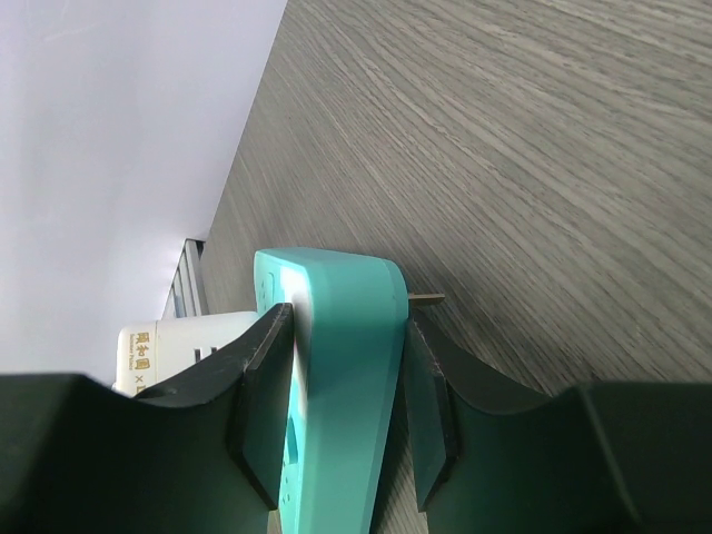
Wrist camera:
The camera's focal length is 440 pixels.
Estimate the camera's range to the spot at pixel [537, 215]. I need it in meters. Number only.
0.132
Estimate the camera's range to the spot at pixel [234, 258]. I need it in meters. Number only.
0.361
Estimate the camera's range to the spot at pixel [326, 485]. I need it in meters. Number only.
0.147
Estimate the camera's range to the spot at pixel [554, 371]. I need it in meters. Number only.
0.123
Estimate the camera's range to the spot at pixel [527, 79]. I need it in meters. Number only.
0.141
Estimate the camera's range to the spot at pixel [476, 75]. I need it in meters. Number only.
0.159
